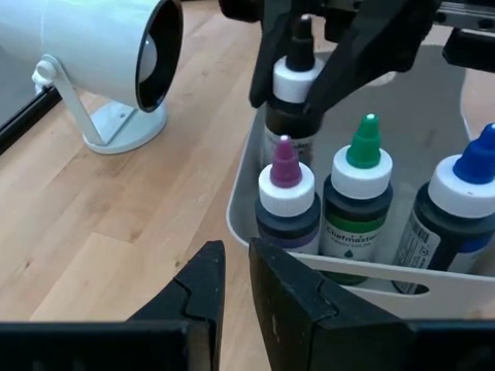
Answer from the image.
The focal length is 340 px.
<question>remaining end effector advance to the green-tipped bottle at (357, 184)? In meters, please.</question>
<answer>0.050 m</answer>
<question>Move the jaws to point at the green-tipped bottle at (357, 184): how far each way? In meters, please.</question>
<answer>right by 0.062 m, up by 0.004 m</answer>
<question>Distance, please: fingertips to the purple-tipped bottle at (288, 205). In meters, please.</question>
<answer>0.058 m</answer>
